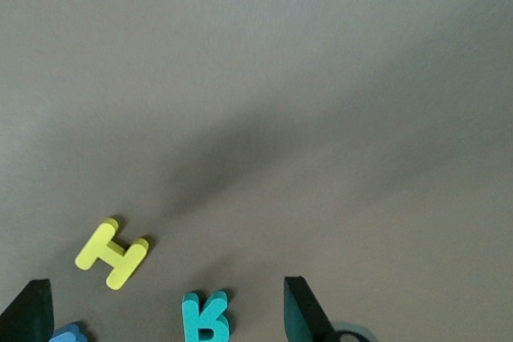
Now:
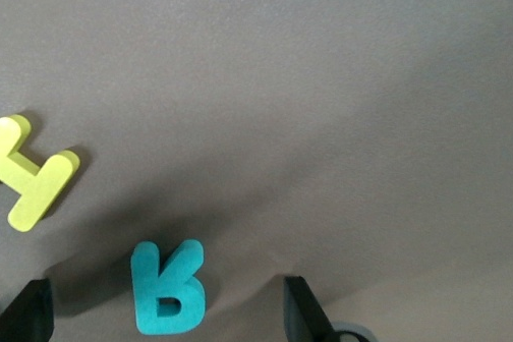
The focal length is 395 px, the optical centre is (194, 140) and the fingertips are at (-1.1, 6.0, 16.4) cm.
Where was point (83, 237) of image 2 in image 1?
[152, 291]
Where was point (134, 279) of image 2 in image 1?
[184, 318]
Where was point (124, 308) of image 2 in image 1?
[178, 336]
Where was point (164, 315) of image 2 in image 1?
[203, 339]
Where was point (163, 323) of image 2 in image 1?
out of view
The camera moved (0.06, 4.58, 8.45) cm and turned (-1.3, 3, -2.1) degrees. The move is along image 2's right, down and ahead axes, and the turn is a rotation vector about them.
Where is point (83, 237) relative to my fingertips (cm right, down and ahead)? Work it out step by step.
In image 1: (152, 291)
Lens distortion: small
With the camera's turn undone = (152, 291) rotated by (1.3, -3, 2.1) degrees = (126, 280)
Shift in x = 126 - 83 = 43 px
Pixels from centre = 126 - 194 = -68 px
Depth = (focal length * move right - pixels from centre * move ahead) / shift = (395 * 0.06 - (-68) * 8.45) / 43 = (23.7 - (-574.6)) / 43 = 598.3 / 43 = 13.9 cm
Right of the camera = (x - centre x) * depth / focal length = (83 - 194) * 13.9 / 395 = -3.9 cm
Down from the camera = (y - centre y) * depth / focal length = (237 - 140) * 13.9 / 395 = 3.4 cm
From the fingertips = (right, down, depth) - fingertips = (-3.9, 3.4, 13.9) - (-1.1, 6.0, 16.4) = (-2.8, -2.6, -2.5) cm
If I closed now, would that point be between the fingertips? no
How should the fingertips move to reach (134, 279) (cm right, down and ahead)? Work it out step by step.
In image 1: (184, 318)
Lens distortion: small, but the shift is too small to rely on once the turn is undone
Depth: about 13.9 cm
Right of the camera = (x - centre x) * depth / focal length = (134 - 194) * 13.9 / 395 = -2.1 cm
Down from the camera = (y - centre y) * depth / focal length = (279 - 140) * 13.9 / 395 = 4.9 cm
From the fingertips = (right, down, depth) - fingertips = (-2.1, 4.9, 13.9) - (-1.1, 6.0, 16.4) = (-1.0, -1.1, -2.5) cm
If I closed now, would that point be between the fingertips? maybe
